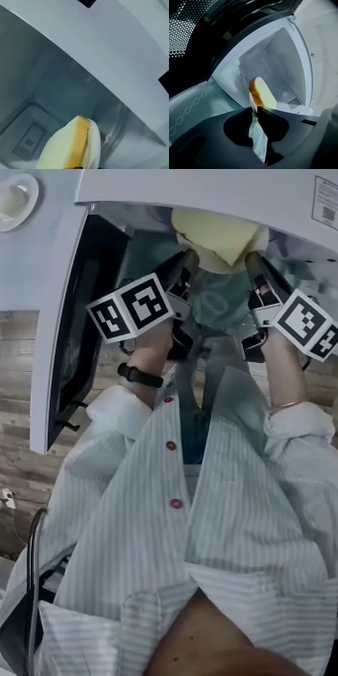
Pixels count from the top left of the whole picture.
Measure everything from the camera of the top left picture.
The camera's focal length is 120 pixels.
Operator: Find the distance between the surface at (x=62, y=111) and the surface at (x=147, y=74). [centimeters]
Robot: 37.7 cm.
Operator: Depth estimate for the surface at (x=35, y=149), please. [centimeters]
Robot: 29.3 cm.
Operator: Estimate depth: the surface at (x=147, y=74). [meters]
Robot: 0.064 m.
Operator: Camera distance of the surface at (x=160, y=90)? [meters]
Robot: 0.065 m.
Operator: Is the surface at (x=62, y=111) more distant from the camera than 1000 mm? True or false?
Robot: False.
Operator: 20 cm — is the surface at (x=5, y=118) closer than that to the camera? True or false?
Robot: False.
